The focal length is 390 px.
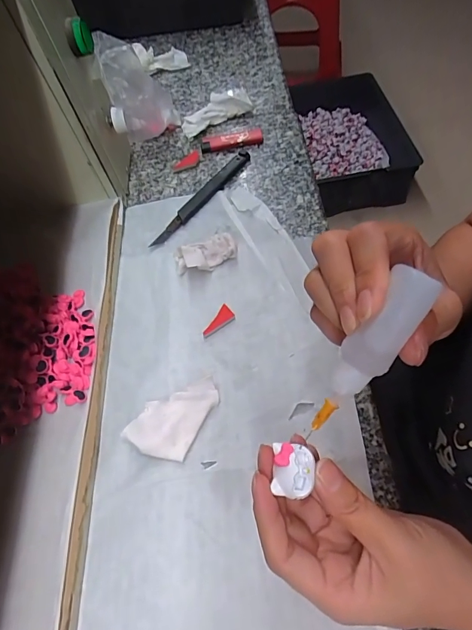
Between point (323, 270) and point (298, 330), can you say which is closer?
point (323, 270)

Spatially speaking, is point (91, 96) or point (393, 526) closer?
point (393, 526)

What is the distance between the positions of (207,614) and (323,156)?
1.732 metres

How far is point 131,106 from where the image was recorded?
16.67 inches

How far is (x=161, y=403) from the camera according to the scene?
31.6cm

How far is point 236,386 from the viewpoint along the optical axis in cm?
32.5

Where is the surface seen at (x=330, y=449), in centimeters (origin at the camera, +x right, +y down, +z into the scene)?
(7.1, 10.1, 29.2)

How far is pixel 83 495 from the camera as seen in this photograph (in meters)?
0.284

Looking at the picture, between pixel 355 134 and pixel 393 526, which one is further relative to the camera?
pixel 355 134

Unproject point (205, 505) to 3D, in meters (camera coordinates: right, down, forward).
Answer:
(-0.022, 0.138, 0.284)

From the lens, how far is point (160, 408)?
12.37 inches

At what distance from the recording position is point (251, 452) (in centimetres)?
30.0

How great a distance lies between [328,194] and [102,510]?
53.59 inches

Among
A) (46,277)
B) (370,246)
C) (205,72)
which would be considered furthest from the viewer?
(205,72)

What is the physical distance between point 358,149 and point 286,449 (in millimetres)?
1854

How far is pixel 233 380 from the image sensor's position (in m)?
0.328

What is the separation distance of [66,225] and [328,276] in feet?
1.140

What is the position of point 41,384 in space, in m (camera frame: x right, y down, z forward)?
(-0.160, 0.057, 0.322)

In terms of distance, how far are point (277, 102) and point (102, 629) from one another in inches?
24.06

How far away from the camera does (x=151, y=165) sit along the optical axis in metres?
0.494

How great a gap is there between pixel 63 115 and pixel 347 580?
407 millimetres

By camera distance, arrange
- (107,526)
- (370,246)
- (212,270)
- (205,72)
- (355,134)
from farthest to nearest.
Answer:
(355,134) → (205,72) → (212,270) → (107,526) → (370,246)

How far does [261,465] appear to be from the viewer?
200 millimetres
